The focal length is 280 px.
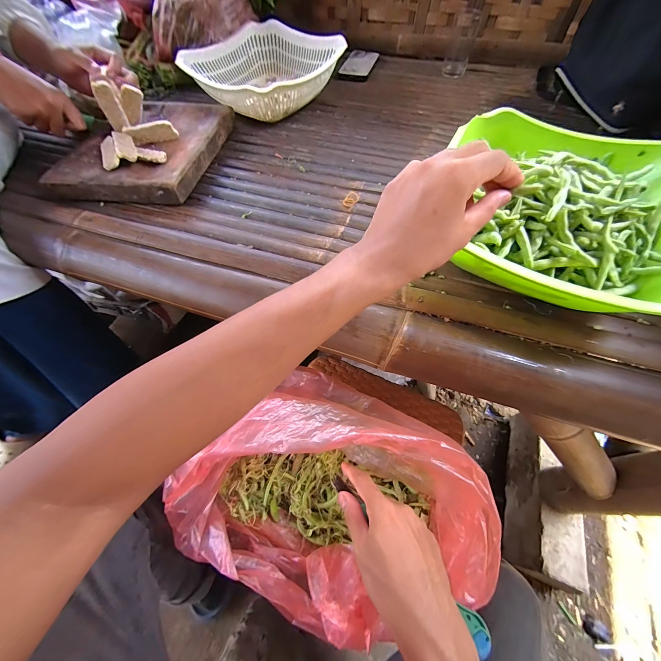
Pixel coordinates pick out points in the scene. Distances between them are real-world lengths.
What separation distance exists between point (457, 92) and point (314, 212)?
536 mm

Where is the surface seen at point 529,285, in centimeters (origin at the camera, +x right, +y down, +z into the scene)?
(20.9, -4.7, 29.5)

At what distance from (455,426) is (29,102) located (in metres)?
0.859

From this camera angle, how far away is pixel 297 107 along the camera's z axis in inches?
23.63

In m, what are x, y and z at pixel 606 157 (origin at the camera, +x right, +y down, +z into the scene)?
(0.364, -0.228, 0.369)

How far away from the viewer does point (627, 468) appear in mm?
480

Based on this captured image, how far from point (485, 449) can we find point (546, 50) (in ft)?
3.535

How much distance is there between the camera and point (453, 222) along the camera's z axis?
19.9cm

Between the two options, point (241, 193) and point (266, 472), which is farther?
point (241, 193)

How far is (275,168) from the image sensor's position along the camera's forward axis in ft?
1.709

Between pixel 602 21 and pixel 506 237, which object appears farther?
pixel 602 21

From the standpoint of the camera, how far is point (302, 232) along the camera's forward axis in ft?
1.397

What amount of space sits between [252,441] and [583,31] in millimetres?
914

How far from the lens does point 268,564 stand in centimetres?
32.0

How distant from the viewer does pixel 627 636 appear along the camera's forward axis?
65.7cm

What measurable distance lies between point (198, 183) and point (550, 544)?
3.355 ft

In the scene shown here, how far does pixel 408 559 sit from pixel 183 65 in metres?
0.855

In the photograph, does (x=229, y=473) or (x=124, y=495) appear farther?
(x=229, y=473)

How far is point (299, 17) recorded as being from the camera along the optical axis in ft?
2.599

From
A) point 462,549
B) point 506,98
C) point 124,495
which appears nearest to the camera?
point 124,495

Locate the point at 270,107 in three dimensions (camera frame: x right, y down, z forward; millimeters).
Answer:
(-120, -443, 557)

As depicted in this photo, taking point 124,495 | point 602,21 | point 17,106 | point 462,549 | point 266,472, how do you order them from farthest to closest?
point 602,21, point 17,106, point 266,472, point 462,549, point 124,495

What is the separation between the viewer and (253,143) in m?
0.573
